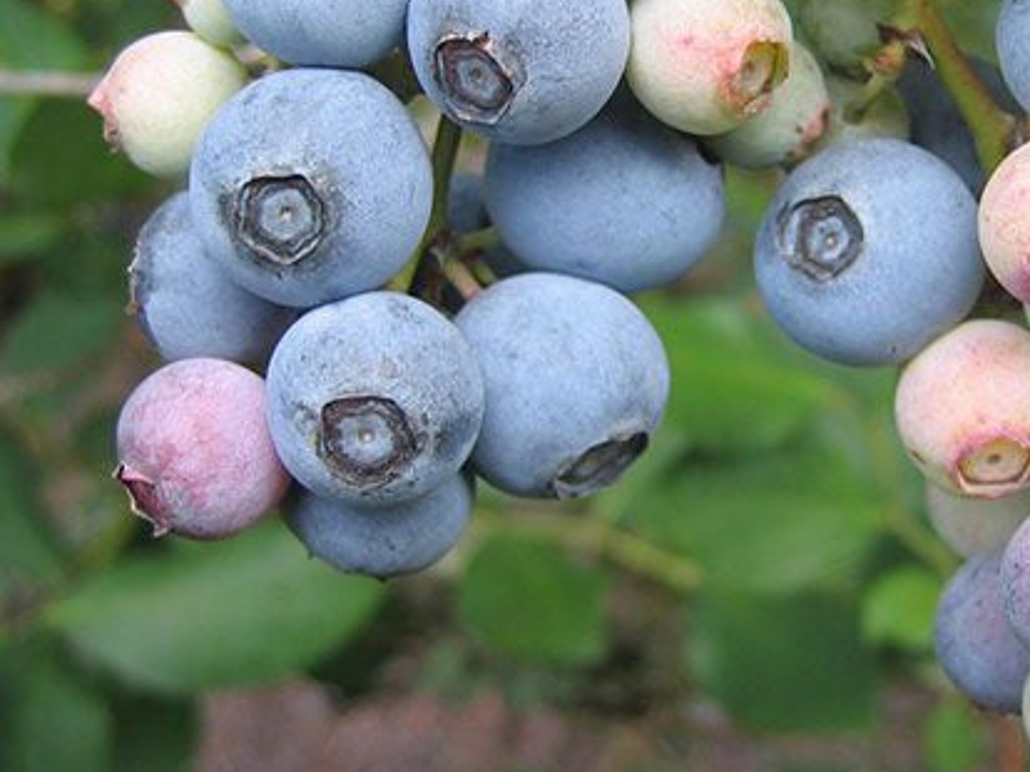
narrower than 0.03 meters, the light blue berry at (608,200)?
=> yes
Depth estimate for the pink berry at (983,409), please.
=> approximately 0.19 meters
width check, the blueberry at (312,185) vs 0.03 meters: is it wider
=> no
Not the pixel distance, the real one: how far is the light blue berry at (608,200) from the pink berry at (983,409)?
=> approximately 0.03 meters
